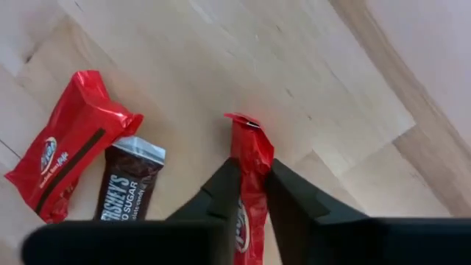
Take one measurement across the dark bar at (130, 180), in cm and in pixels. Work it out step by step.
Real size ≈ 2.5 cm
Edge pixels: (103, 176), (154, 185)
Apparent size = sqrt((154 - 103)^2 + (185 - 176)^2) = 52 px
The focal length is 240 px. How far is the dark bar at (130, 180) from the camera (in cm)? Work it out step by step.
Distance = focal length * real size / apparent size = 240 * 2.5 / 52 = 11.5 cm
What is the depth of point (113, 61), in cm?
11.1
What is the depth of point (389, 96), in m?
0.107
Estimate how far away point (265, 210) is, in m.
0.103
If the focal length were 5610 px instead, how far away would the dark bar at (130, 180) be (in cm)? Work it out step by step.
Distance = focal length * real size / apparent size = 5610 * 2.5 / 52 = 269.7 cm
